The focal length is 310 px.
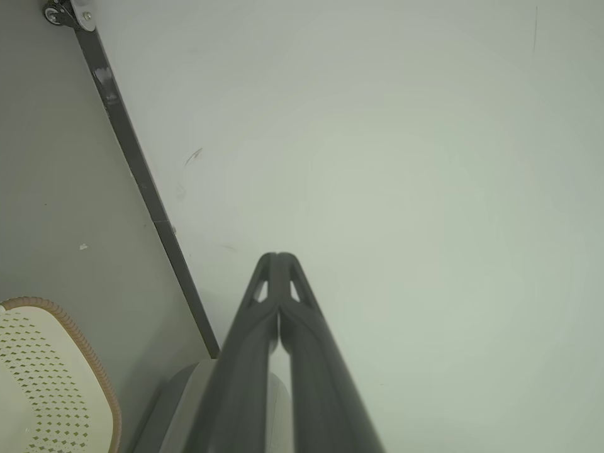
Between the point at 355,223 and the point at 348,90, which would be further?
the point at 355,223

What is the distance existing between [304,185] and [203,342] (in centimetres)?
66.6

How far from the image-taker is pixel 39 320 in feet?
1.119

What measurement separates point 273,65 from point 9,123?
18.10 inches

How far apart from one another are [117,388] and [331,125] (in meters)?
0.711

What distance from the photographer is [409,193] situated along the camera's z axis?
71.2 centimetres

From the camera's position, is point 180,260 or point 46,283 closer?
point 46,283

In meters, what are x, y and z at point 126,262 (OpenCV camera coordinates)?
(-0.403, 0.084, 0.679)

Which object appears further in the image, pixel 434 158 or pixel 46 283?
pixel 434 158

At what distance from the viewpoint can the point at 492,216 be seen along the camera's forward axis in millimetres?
726

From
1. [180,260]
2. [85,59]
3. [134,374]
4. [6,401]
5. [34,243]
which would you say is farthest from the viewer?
[180,260]

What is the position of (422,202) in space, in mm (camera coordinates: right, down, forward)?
(275, -54, 721)

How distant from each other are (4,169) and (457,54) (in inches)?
30.89

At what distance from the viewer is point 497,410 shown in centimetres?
108.5

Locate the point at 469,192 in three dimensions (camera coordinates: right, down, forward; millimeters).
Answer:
(369, -76, 699)

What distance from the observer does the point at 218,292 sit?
911 millimetres

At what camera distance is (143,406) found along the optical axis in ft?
2.275

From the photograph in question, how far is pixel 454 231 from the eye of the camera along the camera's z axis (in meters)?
0.752

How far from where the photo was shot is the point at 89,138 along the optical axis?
589 millimetres

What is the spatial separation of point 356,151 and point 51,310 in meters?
0.591

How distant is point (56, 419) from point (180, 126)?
22.54 inches

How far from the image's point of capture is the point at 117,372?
2.038 ft

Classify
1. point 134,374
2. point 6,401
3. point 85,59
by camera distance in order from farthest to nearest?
point 134,374
point 85,59
point 6,401
